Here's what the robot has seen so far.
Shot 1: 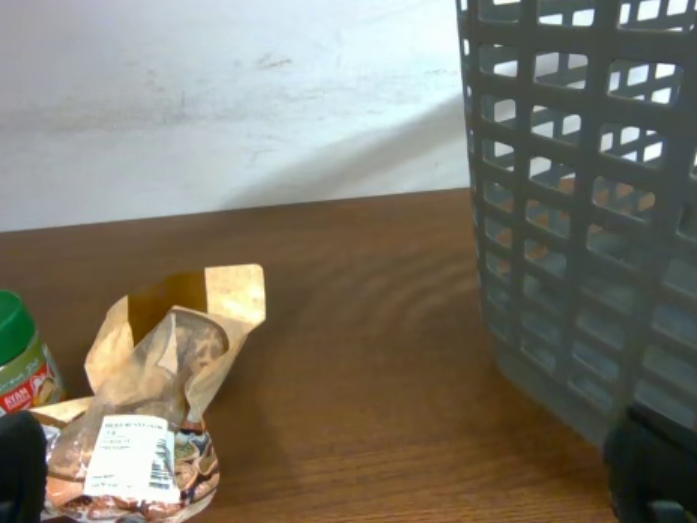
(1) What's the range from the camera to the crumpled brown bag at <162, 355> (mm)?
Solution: Estimated at 315 mm.
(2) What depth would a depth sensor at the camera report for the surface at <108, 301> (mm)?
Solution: Somewhere near 463 mm.
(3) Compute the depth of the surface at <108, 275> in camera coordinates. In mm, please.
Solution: Close to 506 mm.
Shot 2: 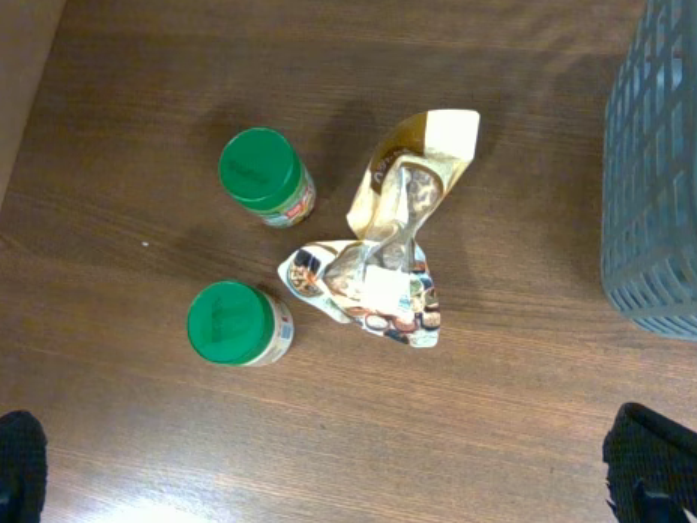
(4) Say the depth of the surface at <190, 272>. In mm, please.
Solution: 492 mm.
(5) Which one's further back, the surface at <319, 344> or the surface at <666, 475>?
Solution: The surface at <319, 344> sits farther back.
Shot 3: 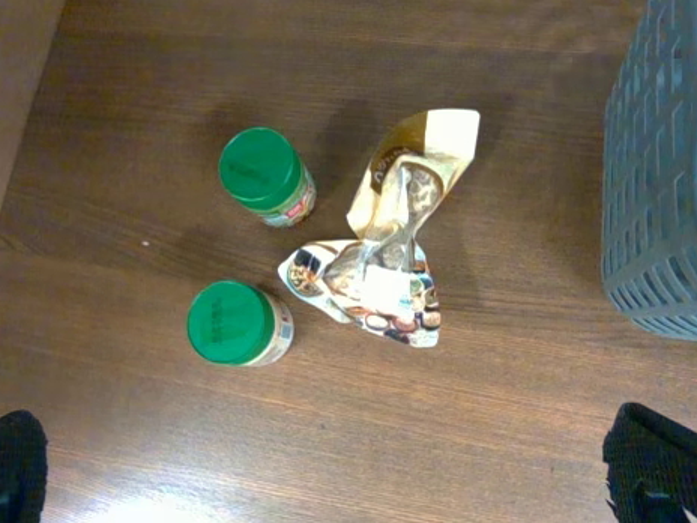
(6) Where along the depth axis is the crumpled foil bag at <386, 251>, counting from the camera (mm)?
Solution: About 406 mm from the camera.
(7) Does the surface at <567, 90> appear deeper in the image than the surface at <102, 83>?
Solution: nope
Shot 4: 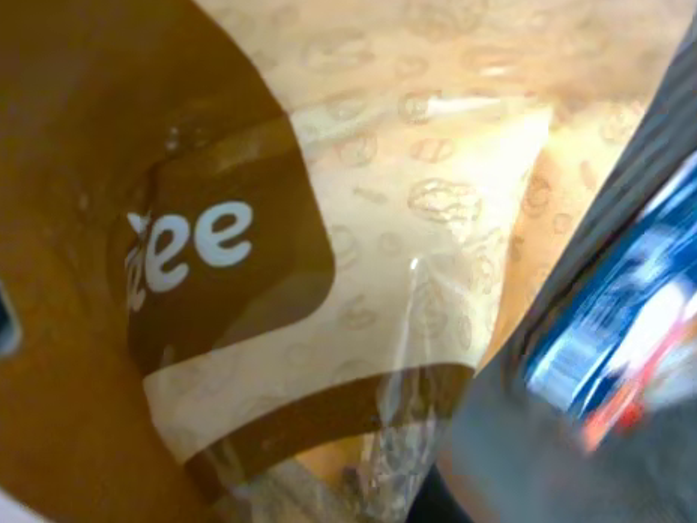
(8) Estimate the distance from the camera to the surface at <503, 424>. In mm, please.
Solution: Somewhere near 501 mm.
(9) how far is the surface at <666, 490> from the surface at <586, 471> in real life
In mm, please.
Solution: They're about 65 mm apart.
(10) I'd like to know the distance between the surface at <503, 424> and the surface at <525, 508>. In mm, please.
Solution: Looks like 80 mm.
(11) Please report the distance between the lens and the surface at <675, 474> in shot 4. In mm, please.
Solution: About 402 mm.
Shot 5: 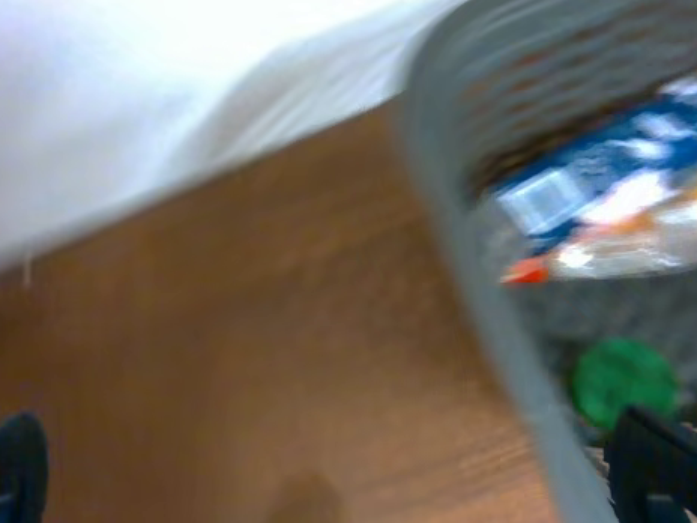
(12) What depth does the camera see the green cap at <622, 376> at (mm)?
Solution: Its depth is about 406 mm.
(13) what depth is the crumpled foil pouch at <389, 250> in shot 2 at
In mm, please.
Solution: Close to 408 mm.
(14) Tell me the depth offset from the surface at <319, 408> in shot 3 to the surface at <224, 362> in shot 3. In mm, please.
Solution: Approximately -61 mm.
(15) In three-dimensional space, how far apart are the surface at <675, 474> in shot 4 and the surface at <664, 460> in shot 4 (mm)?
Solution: Approximately 12 mm.
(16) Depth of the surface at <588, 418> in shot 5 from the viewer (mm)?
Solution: 407 mm from the camera.
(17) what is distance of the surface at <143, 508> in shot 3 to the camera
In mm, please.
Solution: About 450 mm from the camera.
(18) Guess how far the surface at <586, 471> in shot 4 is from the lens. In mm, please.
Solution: It's about 451 mm away.
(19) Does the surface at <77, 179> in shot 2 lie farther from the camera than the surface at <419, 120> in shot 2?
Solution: yep
